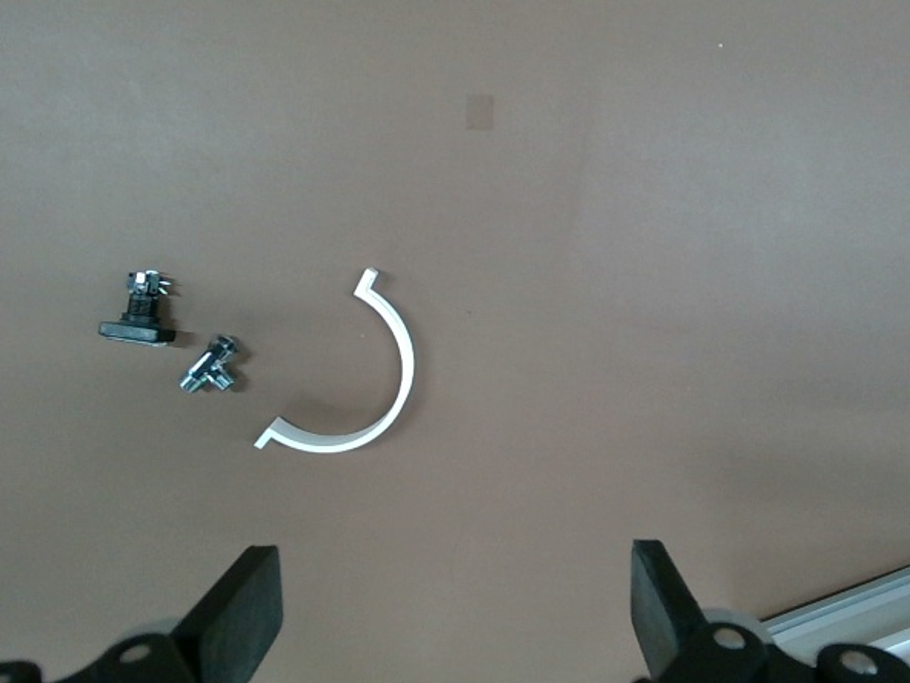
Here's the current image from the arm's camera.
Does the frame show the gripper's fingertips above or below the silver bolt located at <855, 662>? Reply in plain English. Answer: The gripper's fingertips appear above the silver bolt located at <855, 662> in the frame.
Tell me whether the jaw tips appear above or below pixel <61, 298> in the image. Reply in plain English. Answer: In the image, the jaw tips are below pixel <61, 298>.
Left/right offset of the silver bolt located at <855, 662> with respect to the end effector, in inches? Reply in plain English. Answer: Estimate: 2.7 in to the right.
